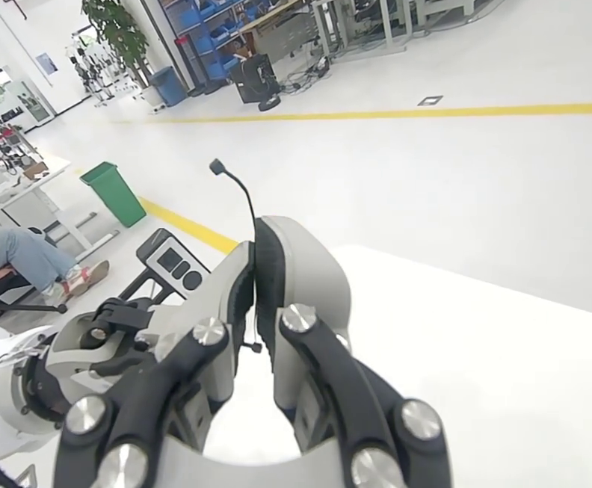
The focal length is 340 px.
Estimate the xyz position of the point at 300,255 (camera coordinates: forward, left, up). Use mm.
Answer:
(107, 0, -3)

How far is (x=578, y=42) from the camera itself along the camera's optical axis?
230.2 centimetres

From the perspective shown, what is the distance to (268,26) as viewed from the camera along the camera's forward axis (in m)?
3.709

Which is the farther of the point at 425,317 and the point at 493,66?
the point at 493,66

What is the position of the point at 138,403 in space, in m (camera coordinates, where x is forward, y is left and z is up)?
(0.065, 0.033, -0.033)

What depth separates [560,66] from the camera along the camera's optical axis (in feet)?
7.042

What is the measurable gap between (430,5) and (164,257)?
4.096 m

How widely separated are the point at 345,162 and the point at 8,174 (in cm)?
227.4

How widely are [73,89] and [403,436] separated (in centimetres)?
737.9

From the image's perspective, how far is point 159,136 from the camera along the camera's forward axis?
405.6 centimetres

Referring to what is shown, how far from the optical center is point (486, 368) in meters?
0.393

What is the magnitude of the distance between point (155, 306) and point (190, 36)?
17.082 feet

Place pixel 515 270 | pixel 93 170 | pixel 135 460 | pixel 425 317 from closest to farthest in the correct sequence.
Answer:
pixel 135 460, pixel 425 317, pixel 515 270, pixel 93 170

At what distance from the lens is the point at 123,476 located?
0.169ft

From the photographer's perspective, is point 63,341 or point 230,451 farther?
point 230,451

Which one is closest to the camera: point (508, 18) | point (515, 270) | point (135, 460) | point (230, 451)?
point (135, 460)

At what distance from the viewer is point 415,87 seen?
8.657 ft

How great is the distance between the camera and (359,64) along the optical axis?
11.437ft

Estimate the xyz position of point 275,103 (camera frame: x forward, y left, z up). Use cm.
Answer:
(348.1, 24.6, 148.4)

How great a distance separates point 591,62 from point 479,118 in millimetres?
681

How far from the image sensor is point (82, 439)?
60mm

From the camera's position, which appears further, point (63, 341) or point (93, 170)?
point (93, 170)

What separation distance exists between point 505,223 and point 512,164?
0.407m
